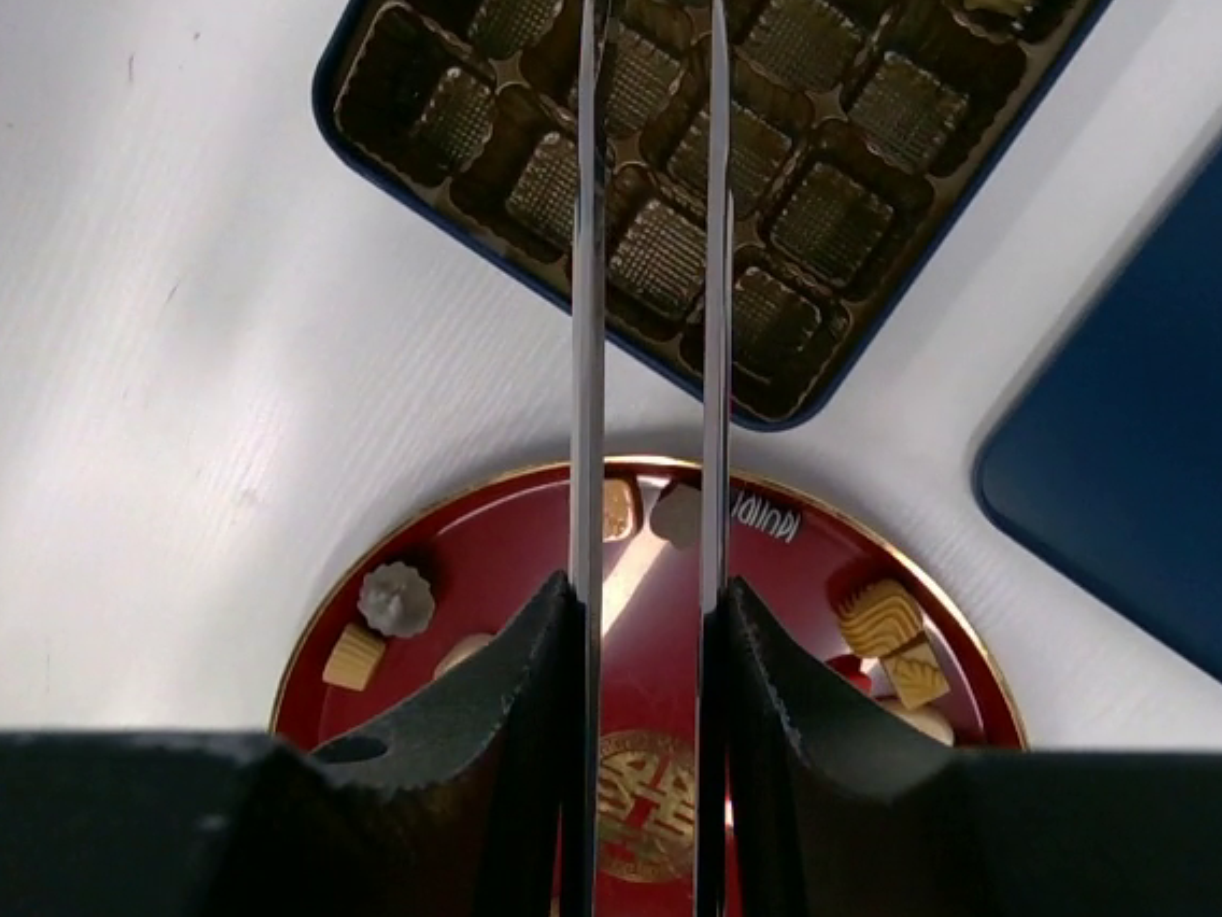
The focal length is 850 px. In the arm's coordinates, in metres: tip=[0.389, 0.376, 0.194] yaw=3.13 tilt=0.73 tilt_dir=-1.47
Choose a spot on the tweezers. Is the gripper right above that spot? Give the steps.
Tweezers: pixel (586, 743)
Spot straight below the gripper: (698, 476)
Gap right in the picture ≈ -0.006 m
Gap up in the picture ≈ -0.017 m
Picture right, in the arm's axes = (cos(yaw), sin(yaw)) = (cos(3.13), sin(3.13)) = (-1.000, 0.012)
Picture up, in the arm's axes = (-sin(yaw), cos(yaw)) = (-0.012, -1.000)
Move = gap right × picture right + gap up × picture up = -0.006 × (-1.000, 0.012) + (-0.017) × (-0.012, -1.000) = (0.006, 0.017) m
New position = tip + move = (0.389, 0.376) + (0.006, 0.017) = (0.395, 0.393) m
Distance to move = √(0.006² + 0.017²) = 0.018 m
Lined up (within 0.02 m)? 0.018 < 0.02, so yes
